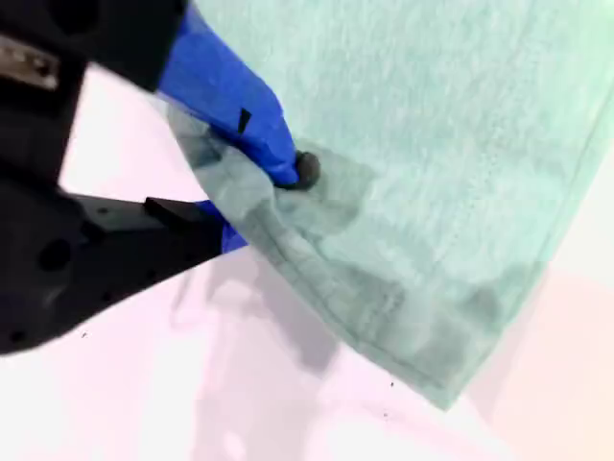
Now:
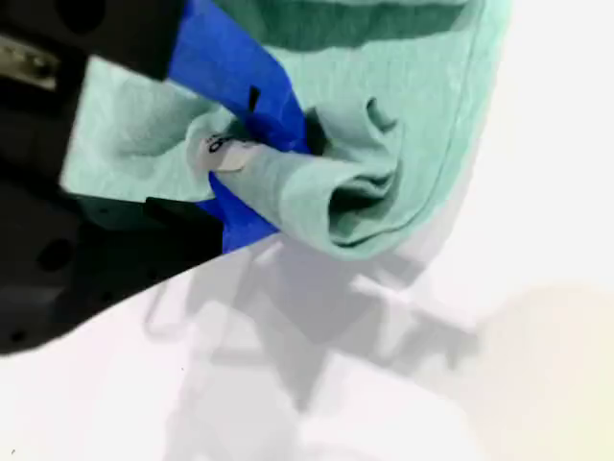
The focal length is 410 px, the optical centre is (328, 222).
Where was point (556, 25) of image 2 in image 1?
out of view
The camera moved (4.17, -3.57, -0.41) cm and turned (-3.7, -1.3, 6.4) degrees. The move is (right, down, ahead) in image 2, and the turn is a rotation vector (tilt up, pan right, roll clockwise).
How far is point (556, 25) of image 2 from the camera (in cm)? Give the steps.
Same point in image 1: out of view, so can't triangulate
Depth by eye ≈ 11.7 cm
